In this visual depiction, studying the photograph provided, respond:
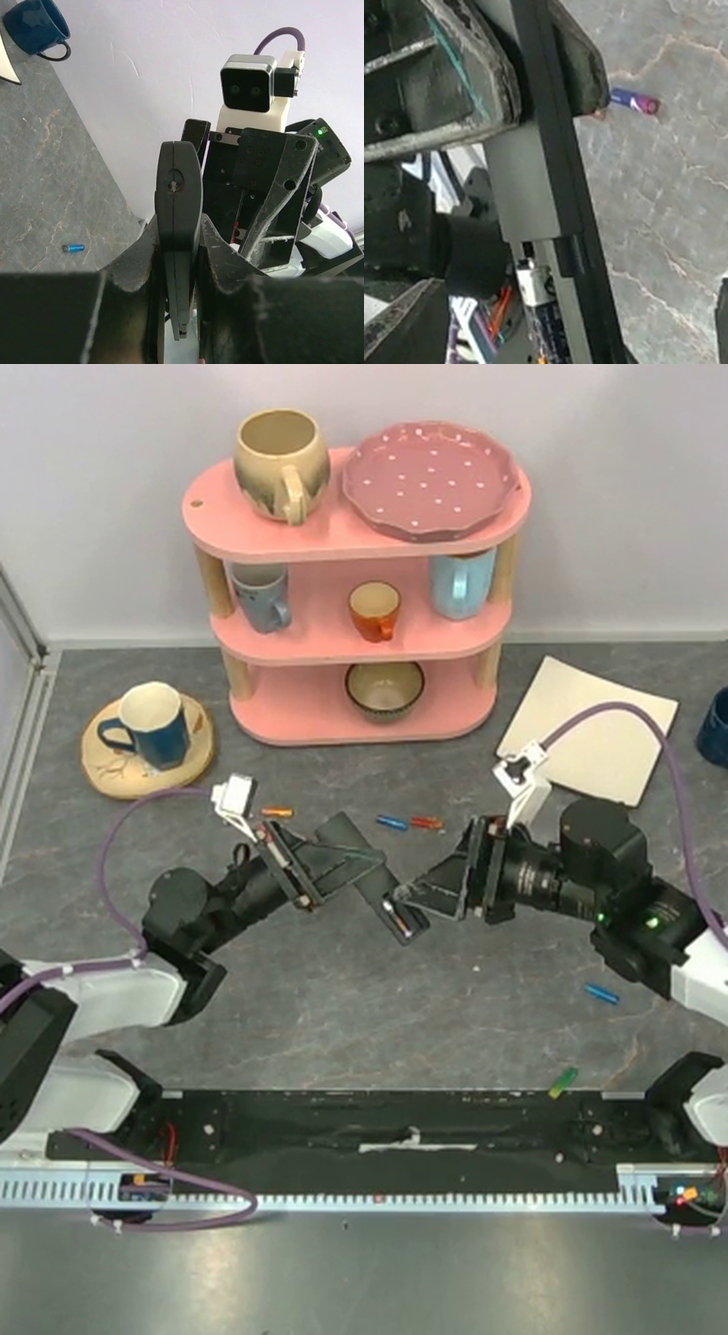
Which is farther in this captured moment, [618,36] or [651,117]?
[618,36]

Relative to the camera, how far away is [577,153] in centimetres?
15.3

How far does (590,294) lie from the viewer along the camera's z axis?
0.152 metres

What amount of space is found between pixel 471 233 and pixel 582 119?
11.9 centimetres

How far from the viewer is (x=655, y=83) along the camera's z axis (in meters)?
0.468

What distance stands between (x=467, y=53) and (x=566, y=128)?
0.026m

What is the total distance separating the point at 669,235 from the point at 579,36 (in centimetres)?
29.3

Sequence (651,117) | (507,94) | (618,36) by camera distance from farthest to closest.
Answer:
1. (618,36)
2. (651,117)
3. (507,94)

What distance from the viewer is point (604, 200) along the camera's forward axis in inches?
19.18

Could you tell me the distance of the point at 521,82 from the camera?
0.501 feet

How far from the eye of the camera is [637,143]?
1.549 ft

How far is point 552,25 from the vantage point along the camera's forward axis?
15.7cm

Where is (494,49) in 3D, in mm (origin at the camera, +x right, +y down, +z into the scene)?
(-10, -27, 146)

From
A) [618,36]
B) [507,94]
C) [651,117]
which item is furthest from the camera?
[618,36]

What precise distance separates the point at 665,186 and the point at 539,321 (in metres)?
0.288

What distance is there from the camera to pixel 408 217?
18.88 inches

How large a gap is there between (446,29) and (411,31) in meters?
0.038

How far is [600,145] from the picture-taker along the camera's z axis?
1.651ft

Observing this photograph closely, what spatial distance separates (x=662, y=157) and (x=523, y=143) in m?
0.303

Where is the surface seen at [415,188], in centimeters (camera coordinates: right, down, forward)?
(-8.9, 0.5, 49.2)

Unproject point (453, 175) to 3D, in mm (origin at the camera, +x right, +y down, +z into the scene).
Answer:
(-81, -5, 632)

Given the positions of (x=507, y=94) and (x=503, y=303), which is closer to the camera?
(x=507, y=94)
